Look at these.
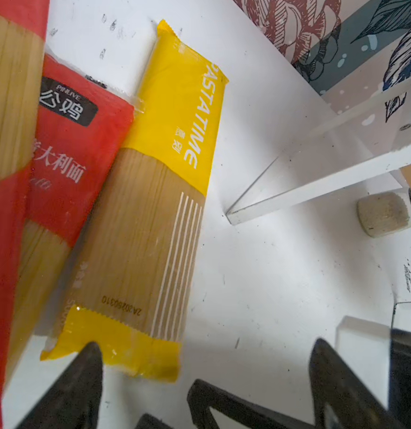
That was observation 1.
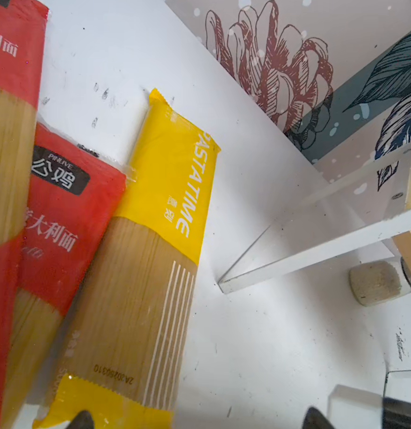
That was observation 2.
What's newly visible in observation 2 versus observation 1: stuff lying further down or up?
up
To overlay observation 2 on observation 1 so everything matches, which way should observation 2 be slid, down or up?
up
